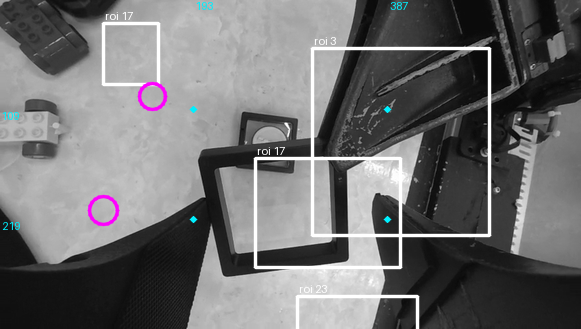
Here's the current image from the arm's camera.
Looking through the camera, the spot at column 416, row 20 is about 4.6 inches away.
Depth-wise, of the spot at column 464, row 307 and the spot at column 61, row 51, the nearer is the spot at column 464, row 307.
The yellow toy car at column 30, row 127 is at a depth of 12.1 inches.
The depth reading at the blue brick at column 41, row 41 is 12.5 inches.
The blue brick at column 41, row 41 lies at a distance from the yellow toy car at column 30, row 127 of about 3.7 inches.
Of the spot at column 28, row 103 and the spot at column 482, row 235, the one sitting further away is the spot at column 482, row 235.
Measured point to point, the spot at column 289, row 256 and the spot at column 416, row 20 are 4.9 inches apart.
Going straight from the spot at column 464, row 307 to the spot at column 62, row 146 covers 16.1 inches.
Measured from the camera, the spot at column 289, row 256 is 6.2 inches away.
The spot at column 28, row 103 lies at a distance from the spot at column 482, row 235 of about 22.1 inches.
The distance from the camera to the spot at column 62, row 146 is 13.2 inches.
